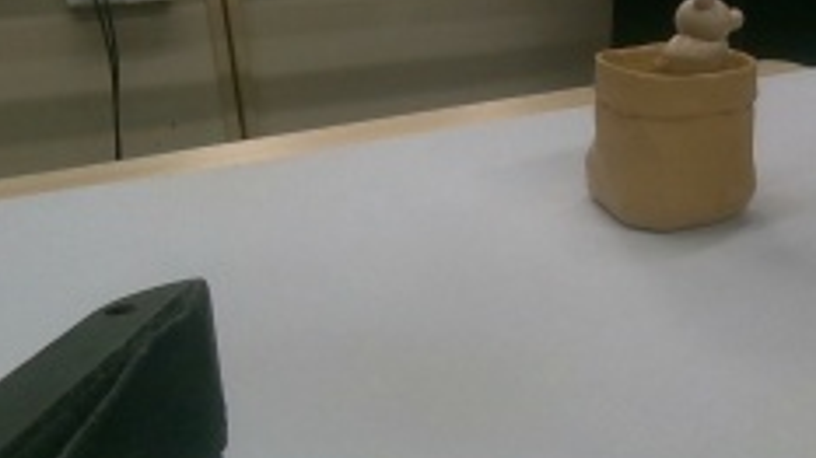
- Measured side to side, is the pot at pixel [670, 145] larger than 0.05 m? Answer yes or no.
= Yes.
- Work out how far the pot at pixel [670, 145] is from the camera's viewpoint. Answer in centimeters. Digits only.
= 35.0
